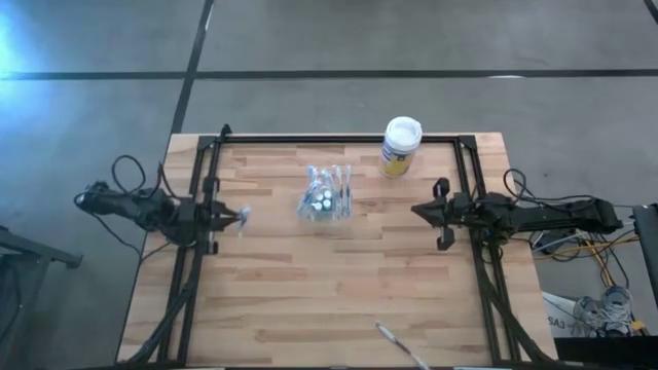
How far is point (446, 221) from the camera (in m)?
0.830
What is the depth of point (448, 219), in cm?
83.7
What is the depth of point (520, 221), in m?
0.837
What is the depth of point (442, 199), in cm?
85.6
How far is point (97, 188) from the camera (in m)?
0.826
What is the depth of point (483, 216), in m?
0.807
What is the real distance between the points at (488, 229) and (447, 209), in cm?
15.2
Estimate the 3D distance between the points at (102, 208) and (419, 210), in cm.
85.5
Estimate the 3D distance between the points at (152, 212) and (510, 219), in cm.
85.8
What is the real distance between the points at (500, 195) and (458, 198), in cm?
9.8
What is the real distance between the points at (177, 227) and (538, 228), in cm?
93.2
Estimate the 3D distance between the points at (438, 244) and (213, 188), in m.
0.575
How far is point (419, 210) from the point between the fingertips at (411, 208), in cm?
2.2
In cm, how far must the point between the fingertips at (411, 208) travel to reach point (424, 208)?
3.2
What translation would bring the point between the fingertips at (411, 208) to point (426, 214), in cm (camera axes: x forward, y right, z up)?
-1.2, 3.4, -1.5
